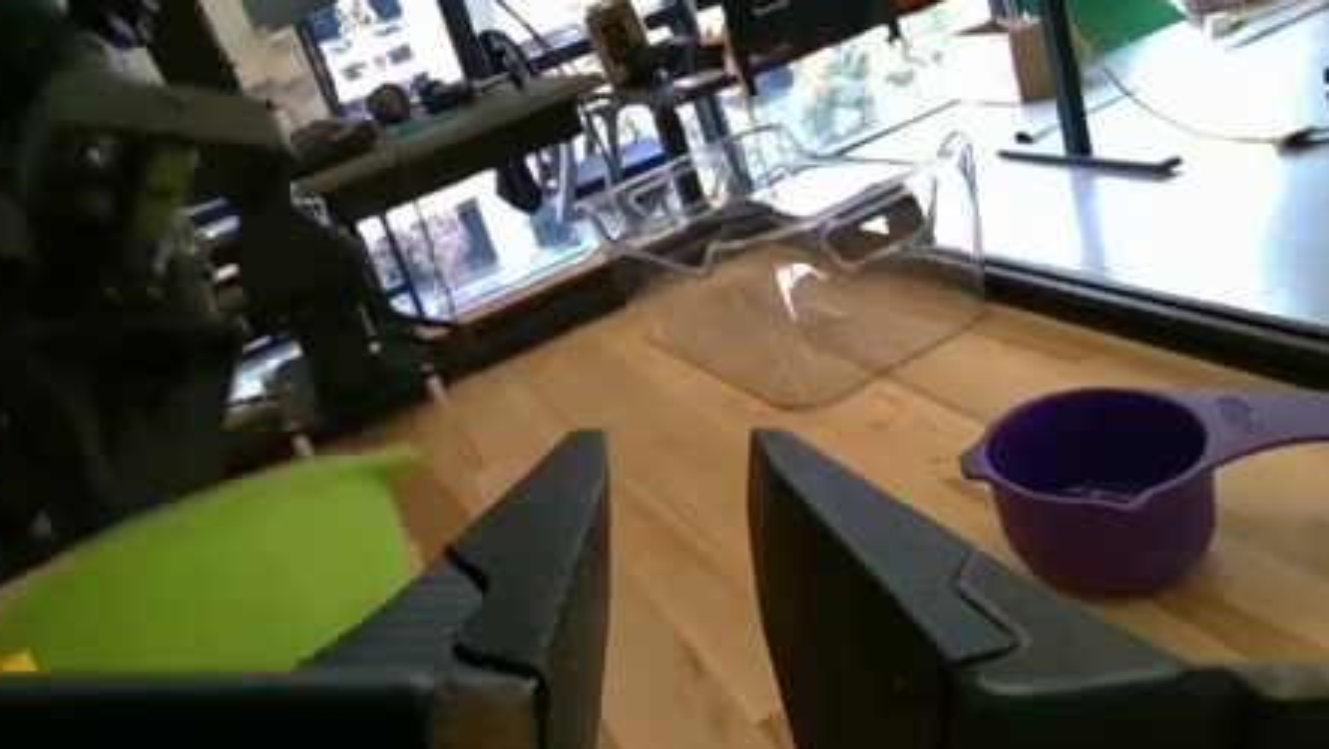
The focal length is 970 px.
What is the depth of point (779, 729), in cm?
33.3
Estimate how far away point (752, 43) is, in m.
2.34
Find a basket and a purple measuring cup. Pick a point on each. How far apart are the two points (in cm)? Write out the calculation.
Basket: at (794, 256), depth ≈ 77.0 cm
Purple measuring cup: at (1100, 459), depth ≈ 36.5 cm
Offset across the image ≈ 10.2 cm
Depth offset = 77.0 − 36.5 = 40.5 cm
Total distance = √(offset across the image² + depth offset²) = √(10.2² + 40.5²) = 41.8 cm
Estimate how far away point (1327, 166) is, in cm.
263.0
